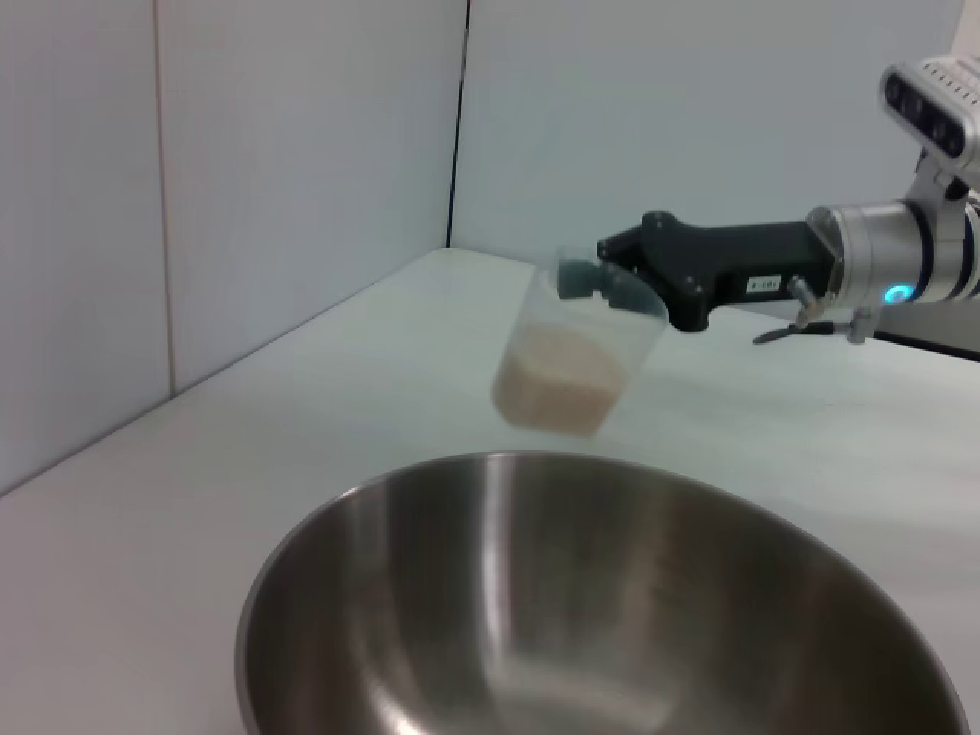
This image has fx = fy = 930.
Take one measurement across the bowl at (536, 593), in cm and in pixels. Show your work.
Real size ~ 21.8 cm
Edge pixels: (250, 594), (884, 594)
Size in pixels = 884 - 250 = 634 px
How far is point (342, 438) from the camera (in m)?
0.565
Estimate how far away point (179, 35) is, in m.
0.516
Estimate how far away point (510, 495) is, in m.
0.386
